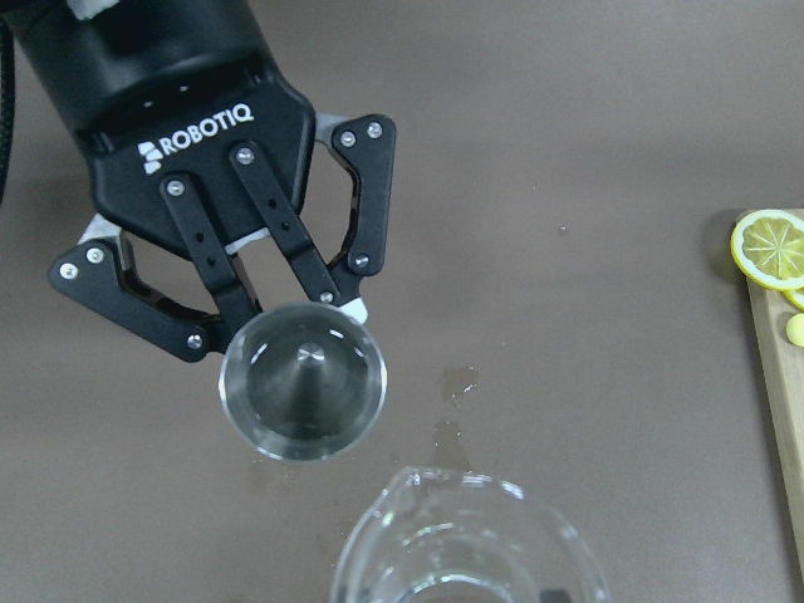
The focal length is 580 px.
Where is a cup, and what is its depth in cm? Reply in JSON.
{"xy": [445, 537], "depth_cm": 36.4}
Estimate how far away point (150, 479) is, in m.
0.354
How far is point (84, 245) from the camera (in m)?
0.196
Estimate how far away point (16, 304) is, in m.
0.374
